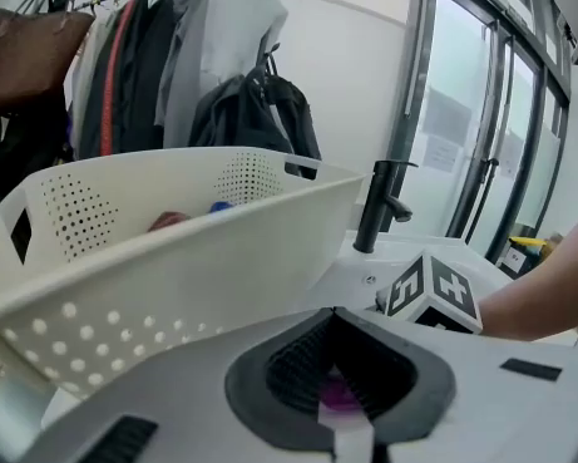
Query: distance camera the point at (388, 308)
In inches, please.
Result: 6.2 in.
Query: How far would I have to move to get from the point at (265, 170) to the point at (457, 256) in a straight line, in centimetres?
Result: 49.6 cm.
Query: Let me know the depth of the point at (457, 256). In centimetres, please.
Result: 35.4 cm.
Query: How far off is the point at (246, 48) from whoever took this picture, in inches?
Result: 18.0 in.
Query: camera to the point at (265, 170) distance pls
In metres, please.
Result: 0.367 m.
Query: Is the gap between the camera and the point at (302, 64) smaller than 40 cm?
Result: No.
